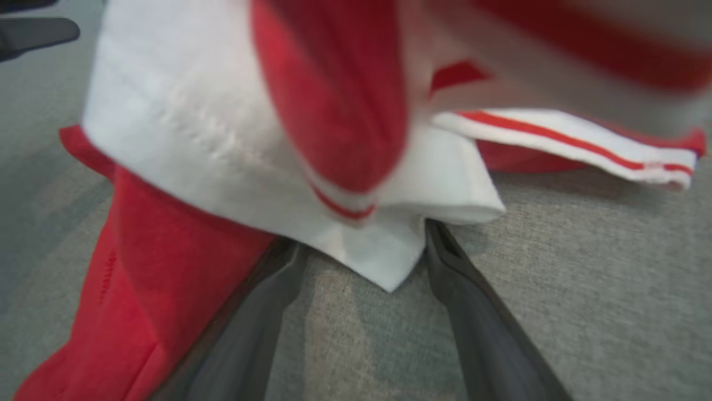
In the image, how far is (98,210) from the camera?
12.1 cm

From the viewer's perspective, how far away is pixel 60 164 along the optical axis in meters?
0.14

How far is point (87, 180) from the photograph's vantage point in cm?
13.3
